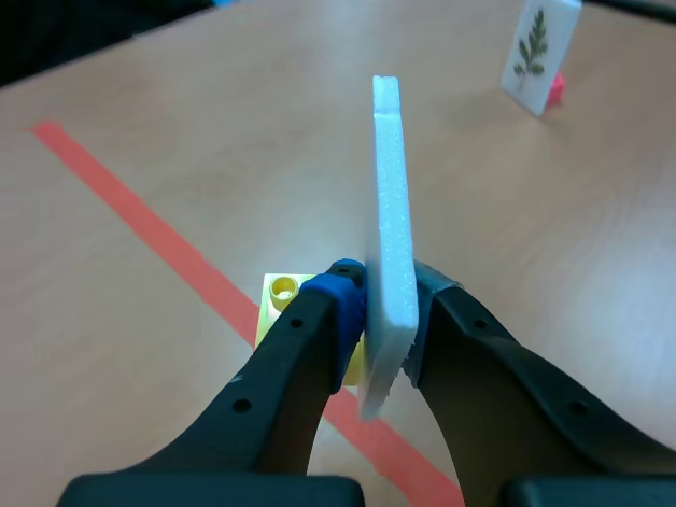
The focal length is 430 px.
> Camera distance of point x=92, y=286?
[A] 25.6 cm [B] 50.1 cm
A
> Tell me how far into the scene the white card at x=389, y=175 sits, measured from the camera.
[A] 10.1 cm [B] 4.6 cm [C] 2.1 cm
A
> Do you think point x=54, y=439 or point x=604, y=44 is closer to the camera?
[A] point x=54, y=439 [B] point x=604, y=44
A
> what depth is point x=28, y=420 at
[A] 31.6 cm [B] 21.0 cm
B
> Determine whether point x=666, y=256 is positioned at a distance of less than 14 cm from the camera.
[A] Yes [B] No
B
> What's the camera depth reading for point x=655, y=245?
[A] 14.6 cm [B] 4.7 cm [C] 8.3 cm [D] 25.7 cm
D
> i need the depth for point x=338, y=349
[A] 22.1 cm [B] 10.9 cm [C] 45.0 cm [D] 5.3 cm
B
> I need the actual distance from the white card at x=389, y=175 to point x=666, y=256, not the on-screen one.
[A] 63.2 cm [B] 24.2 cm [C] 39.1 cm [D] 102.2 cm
B
